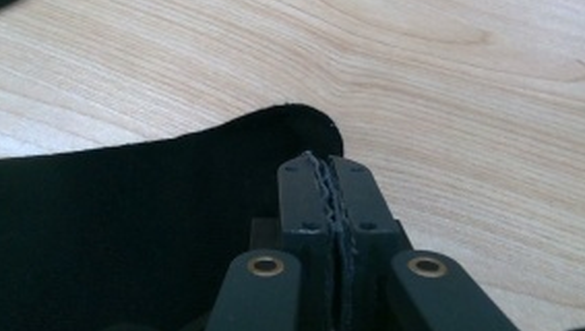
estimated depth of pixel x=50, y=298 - 12.9 cm.
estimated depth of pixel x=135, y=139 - 15.6 cm.
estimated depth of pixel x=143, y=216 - 14.3 cm.
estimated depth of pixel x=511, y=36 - 18.7 cm.
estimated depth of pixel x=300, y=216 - 8.6 cm.
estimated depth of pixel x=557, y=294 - 13.8 cm.
